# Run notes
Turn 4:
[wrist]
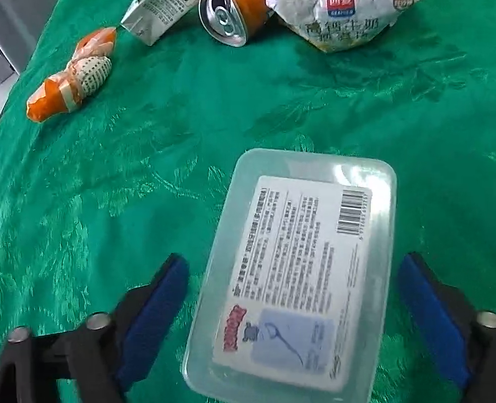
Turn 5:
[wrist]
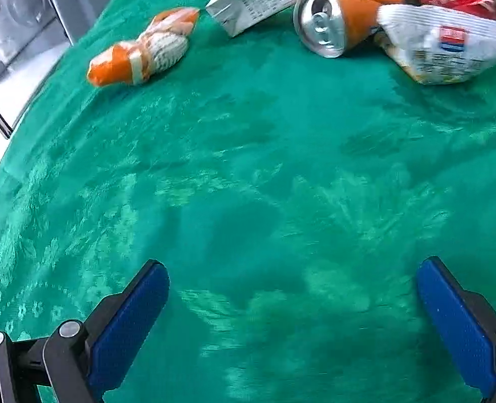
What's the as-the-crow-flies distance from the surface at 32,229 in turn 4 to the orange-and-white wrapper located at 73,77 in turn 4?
About 12.3 centimetres

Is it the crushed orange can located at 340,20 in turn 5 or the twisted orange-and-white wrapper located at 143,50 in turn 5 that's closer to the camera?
The crushed orange can

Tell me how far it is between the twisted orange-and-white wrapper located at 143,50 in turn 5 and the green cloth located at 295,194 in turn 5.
About 16.4 centimetres

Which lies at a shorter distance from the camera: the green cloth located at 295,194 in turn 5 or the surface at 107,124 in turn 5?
The green cloth located at 295,194 in turn 5

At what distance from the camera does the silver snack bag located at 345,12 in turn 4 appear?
About 14.1 centimetres

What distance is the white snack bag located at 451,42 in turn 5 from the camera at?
About 12.4 centimetres

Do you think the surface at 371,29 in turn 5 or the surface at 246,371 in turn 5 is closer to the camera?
The surface at 246,371 in turn 5

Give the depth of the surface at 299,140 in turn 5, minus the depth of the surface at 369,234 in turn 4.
6.4 centimetres

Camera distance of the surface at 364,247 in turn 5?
About 12.0 centimetres

